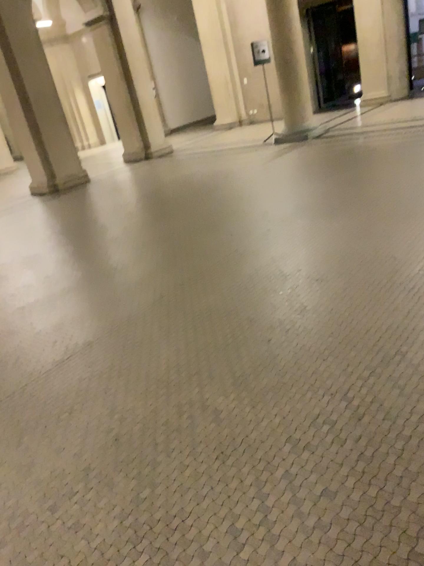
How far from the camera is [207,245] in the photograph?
4258 millimetres

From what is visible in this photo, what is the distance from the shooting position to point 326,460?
5.60ft

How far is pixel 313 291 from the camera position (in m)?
2.95

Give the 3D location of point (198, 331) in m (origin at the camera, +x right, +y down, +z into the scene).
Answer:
(-0.07, 0.33, 2.81)

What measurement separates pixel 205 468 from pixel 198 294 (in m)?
1.64

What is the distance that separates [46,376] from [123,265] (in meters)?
1.69

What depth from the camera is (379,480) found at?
1.58m

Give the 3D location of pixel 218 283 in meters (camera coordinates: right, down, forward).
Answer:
(0.06, 0.04, 3.42)

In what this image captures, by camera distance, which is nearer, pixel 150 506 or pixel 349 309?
pixel 150 506

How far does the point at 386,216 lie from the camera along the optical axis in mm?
3930

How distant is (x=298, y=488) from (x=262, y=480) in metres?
0.13

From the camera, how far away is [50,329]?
3322mm

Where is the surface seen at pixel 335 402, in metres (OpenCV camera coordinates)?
(0.52, 0.53, 1.98)

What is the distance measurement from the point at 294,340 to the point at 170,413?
0.76 meters

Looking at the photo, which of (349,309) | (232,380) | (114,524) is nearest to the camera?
(114,524)

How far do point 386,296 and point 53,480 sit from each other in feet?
6.41

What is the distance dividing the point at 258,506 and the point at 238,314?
1.42 m

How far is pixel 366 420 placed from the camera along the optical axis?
6.03ft

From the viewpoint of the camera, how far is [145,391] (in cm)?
236

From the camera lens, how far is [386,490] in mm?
1537

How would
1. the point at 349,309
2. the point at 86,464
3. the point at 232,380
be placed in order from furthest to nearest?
1. the point at 349,309
2. the point at 232,380
3. the point at 86,464
